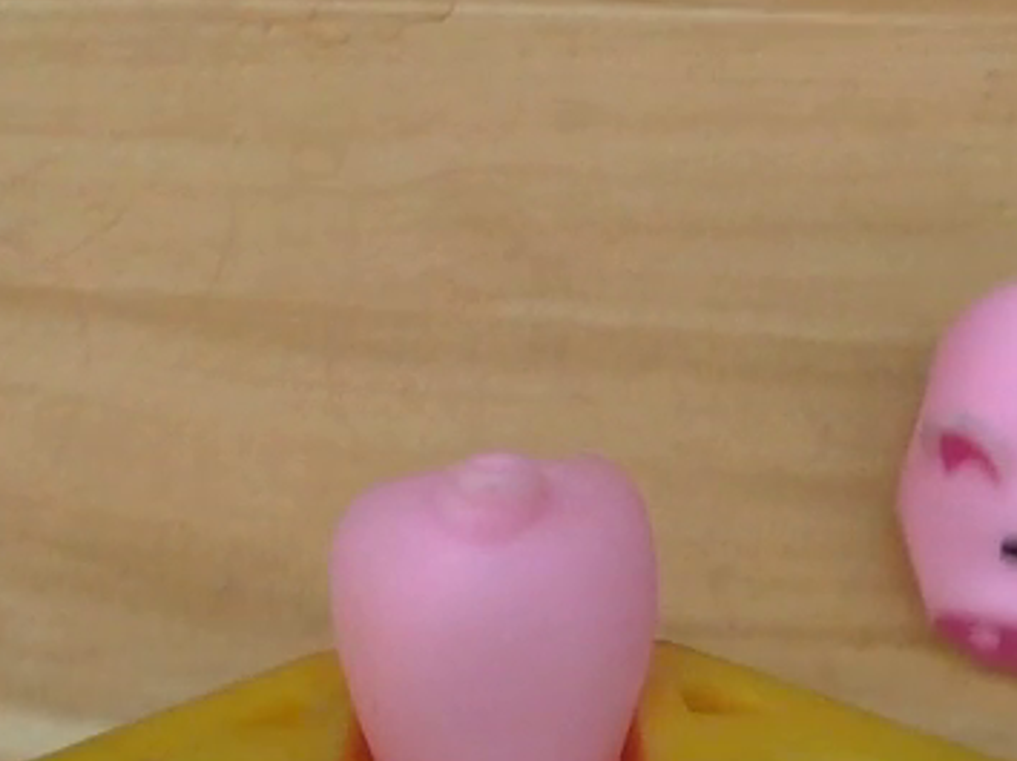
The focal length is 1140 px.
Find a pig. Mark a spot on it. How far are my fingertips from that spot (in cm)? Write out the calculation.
Where the fingertips would meet: at (489, 706), depth ≈ 9.3 cm
Pig: at (495, 636), depth ≈ 7.6 cm
Ahead = object depth - fingertip depth = 7.6 - 9.3 = -1.7 cm
Right of the fingertips ≈ 0.0 cm
Down from the fingertips ≈ -1.1 cm
Total distance = √(ahead² + right² + down²) = √((-1.7)² + 0.0² + (-1.1)²) = 2.0 cm
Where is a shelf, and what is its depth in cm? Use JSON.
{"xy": [265, 162], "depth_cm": 19.7}
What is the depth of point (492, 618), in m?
0.08
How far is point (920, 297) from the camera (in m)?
0.17
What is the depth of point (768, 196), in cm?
18.2
